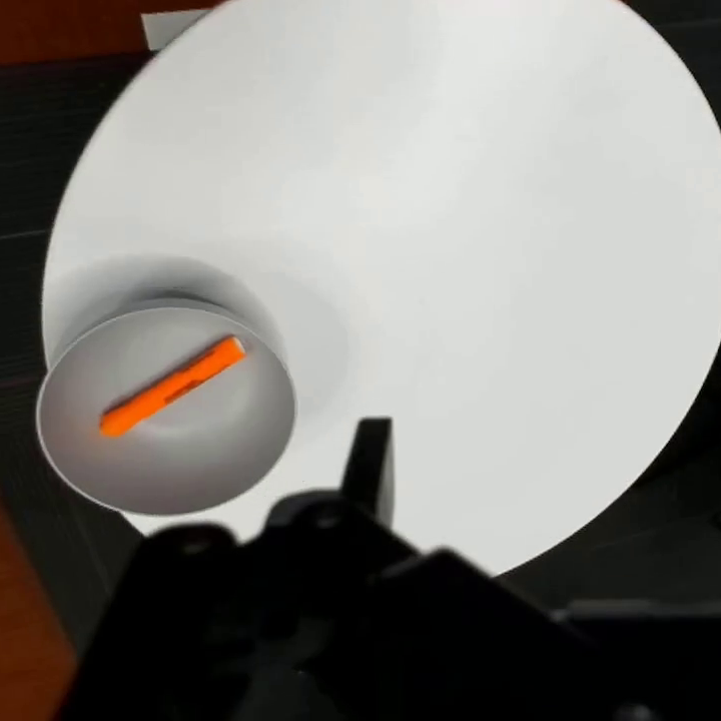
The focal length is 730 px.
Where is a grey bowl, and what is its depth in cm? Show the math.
Location: (189, 459)
Edges: (126, 312), (204, 509)
Span in pixels = sqrt((204 - 126)^2 + (509 - 312)^2) = 212 px
Physical span ≈ 15.7 cm
Distance from the camera = focal length * physical span / span in pixels = 730 * 15.7 / 212 = 54.1 cm
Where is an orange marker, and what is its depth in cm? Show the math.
Location: (225, 353)
Edges: (100, 431), (240, 344)
Span in pixels = sqrt((240 - 100)^2 + (431 - 344)^2) = 165 px
Physical span ≈ 12.1 cm
Distance from the camera = focal length * physical span / span in pixels = 730 * 12.1 / 165 = 53.5 cm
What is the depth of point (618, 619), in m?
0.10
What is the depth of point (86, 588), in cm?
149.1
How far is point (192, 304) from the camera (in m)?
0.50
